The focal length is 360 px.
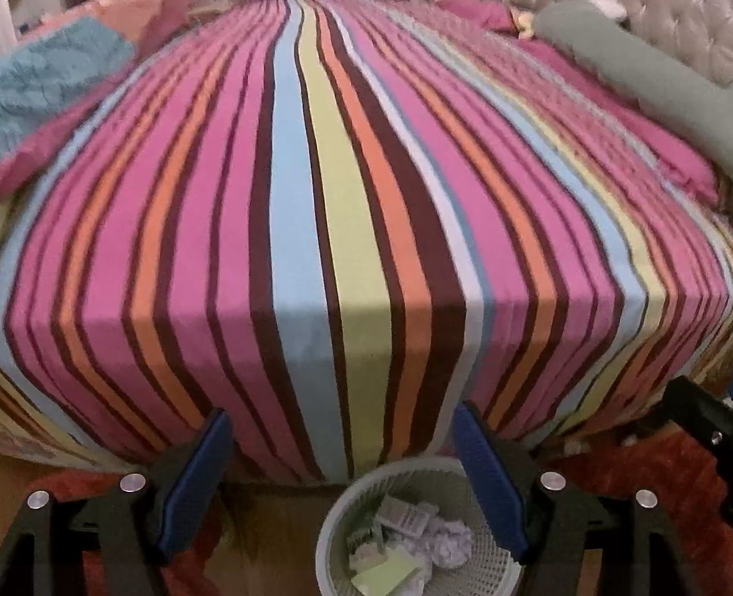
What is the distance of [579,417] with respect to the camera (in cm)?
37.3

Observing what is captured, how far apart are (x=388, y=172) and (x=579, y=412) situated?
0.350 metres

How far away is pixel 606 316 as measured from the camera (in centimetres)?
24.3

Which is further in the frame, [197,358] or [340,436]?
[340,436]

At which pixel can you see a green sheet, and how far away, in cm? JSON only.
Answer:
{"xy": [386, 574], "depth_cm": 38.5}

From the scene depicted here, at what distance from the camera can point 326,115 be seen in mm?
331

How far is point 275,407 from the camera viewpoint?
0.835ft

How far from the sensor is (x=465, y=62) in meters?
0.527

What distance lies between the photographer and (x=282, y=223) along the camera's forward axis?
235mm

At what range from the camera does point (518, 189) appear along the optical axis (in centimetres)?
28.4

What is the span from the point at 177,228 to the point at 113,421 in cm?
18.6

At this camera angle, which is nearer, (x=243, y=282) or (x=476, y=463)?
(x=476, y=463)

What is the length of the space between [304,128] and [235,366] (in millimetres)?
229

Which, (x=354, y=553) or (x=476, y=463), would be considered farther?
(x=354, y=553)

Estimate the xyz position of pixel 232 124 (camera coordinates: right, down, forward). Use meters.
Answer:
(-0.131, -0.178, 0.312)

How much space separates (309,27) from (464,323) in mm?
747

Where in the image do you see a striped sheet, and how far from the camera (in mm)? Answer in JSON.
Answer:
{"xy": [330, 208], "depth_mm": 245}

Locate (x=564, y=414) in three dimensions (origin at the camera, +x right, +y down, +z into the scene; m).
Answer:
(0.238, 0.133, 0.360)

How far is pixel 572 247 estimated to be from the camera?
255 mm
